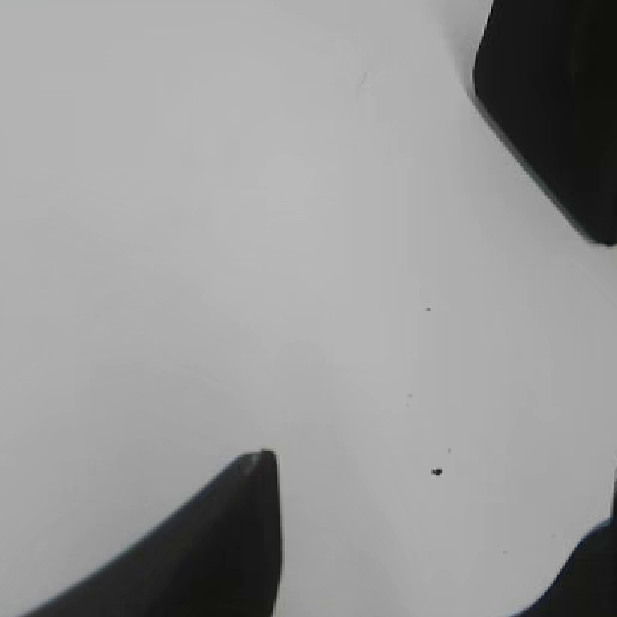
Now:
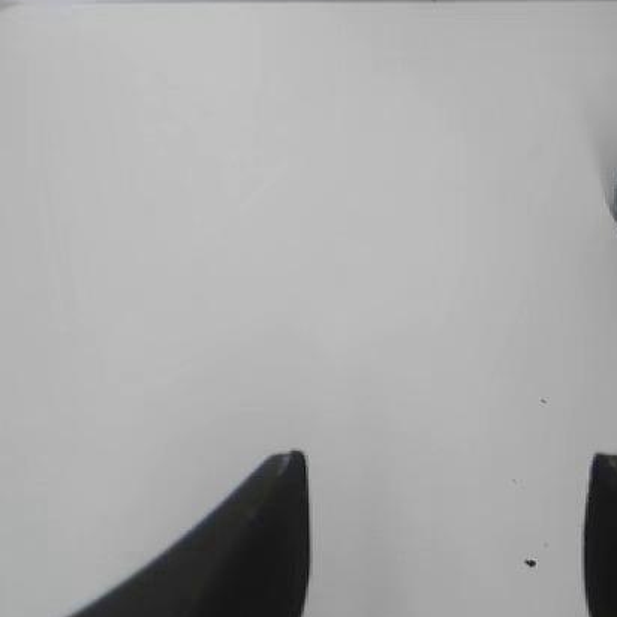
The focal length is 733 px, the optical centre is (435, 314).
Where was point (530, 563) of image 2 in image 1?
[437, 472]
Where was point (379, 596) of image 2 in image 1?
[293, 537]
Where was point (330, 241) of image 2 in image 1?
[174, 178]
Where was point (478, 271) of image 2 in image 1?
[341, 185]
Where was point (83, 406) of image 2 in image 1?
out of view
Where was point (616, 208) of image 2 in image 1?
[475, 95]
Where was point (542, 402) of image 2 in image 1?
[427, 309]
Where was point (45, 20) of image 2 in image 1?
out of view
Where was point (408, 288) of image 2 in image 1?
[269, 215]
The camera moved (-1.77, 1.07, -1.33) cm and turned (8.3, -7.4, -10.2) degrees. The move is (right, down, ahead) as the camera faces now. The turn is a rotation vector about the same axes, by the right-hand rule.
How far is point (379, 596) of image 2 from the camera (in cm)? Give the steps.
Match in image 1: (293, 537)
Lens distortion: small
Without the rotation = (293, 537) rotated by (-8.3, 7.4, 10.2) degrees = (336, 631)
Shift in x = 336 - 379 = -43 px
Pixels from centre = 336 - 435 = -99 px
Depth = (focal length × move right - pixels from centre × move ahead) / shift = (733 × (-1.77) - (-99) × (-1.33)) / (-43) = (-1297.41 - 131.67) / (-43) = -1429.08 / (-43) = 33.2 cm
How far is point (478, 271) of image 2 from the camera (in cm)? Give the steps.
Match in image 1: (341, 185)
Lens distortion: small
Without the rotation = (341, 185) rotated by (-8.3, 7.4, 10.2) degrees = (451, 287)
Shift in x = 451 - 478 = -27 px
Pixels from centre = 451 - 435 = 16 px
Depth = (focal length × move right - pixels from centre × move ahead) / shift = (733 × (-1.77) - 16 × (-1.33)) / (-27) = (-1297.41 - (-21.28)) / (-27) = -1276.13 / (-27) = 47.3 cm
